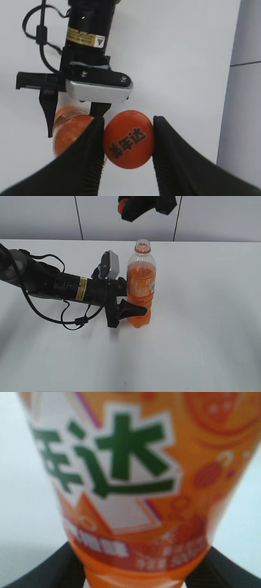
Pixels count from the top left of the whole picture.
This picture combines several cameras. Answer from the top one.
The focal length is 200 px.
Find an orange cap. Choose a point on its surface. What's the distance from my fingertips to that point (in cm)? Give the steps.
Where the fingertips would meet: pixel (129, 132), depth ≈ 12.1 cm
Orange cap: pixel (128, 139), depth ≈ 10.6 cm
Ahead = object depth - fingertip depth = 10.6 - 12.1 = -1.5 cm
Right of the fingertips ≈ 0.0 cm
Down from the fingertips ≈ 0.0 cm
Straight-line distance = √(ahead² + right² + down²) = √((-1.5)² + 0.0² + 0.0²) = 1.5 cm
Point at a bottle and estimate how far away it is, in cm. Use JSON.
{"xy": [69, 130], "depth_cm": 20.0}
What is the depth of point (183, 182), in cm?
6.1
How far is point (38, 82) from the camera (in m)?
0.272
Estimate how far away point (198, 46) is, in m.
0.496
